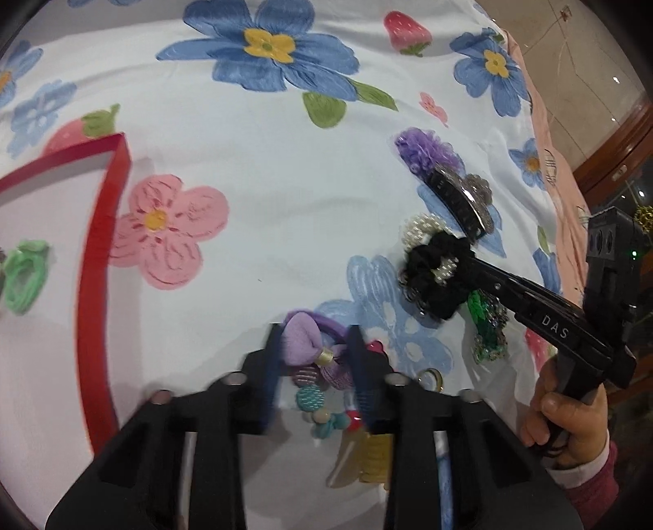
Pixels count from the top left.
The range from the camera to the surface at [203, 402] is 6.5 centimeters.
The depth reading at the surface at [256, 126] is 18.1 centimeters.
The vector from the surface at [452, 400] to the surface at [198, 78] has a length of 30.8 centimeters.
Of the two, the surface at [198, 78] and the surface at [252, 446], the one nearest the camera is the surface at [252, 446].
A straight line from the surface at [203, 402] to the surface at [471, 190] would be 28.7 centimeters long.
